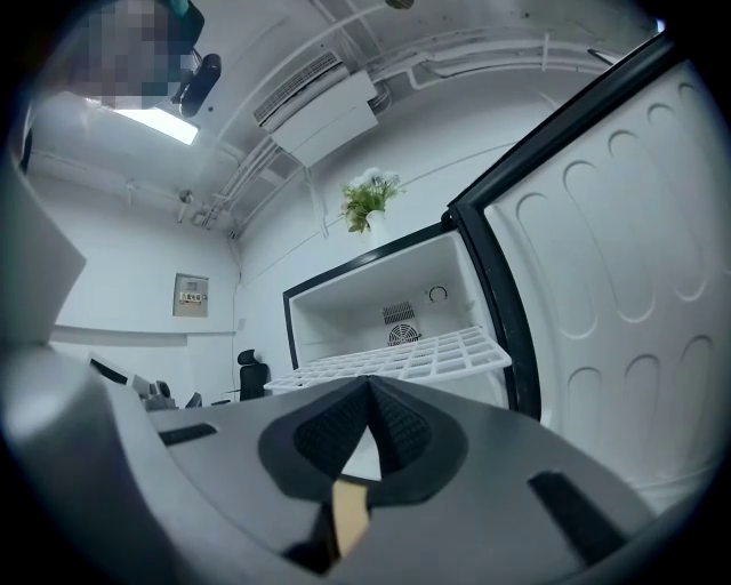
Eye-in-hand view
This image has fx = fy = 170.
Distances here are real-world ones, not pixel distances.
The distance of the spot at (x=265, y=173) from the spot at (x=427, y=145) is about 1.98m.
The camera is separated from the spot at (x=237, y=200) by 2.00m.
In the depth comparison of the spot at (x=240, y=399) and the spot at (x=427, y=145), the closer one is the spot at (x=427, y=145).
